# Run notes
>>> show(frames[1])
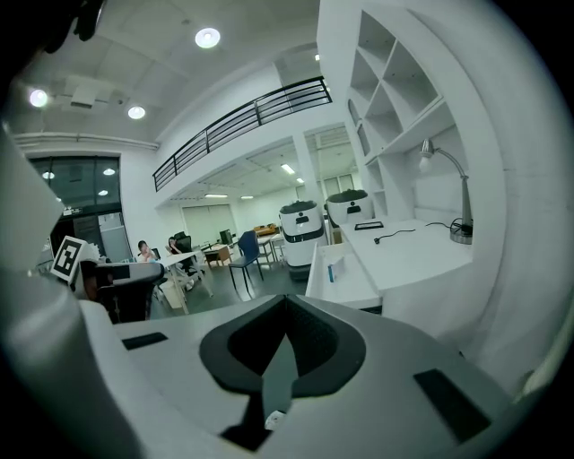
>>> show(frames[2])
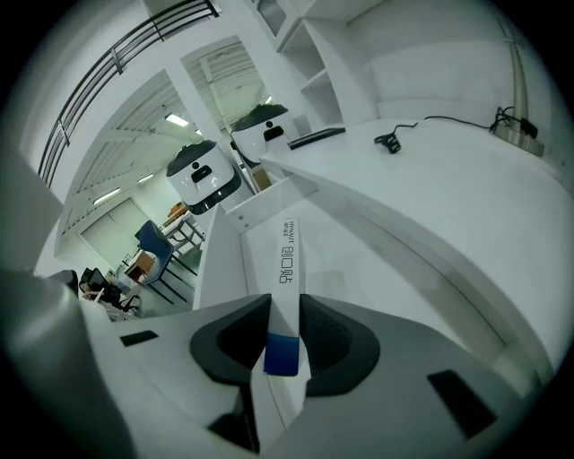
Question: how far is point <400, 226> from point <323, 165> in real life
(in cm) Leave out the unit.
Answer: 16

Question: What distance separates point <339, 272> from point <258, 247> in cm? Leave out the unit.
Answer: 20

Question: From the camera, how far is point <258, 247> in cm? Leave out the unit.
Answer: 32

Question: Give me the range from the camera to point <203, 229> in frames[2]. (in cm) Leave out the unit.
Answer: 113

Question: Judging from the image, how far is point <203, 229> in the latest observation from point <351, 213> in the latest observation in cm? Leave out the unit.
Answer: 124

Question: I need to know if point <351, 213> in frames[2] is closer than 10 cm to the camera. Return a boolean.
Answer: false

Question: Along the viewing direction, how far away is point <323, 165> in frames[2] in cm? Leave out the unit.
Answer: 21

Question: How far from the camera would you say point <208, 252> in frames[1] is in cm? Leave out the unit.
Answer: 329

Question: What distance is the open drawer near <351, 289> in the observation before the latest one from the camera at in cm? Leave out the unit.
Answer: 51

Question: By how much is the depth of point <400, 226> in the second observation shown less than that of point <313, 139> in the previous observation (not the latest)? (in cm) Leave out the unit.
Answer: 263

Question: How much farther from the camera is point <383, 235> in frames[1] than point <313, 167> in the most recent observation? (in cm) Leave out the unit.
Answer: 44

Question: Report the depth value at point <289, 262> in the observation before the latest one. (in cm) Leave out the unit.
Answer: 185

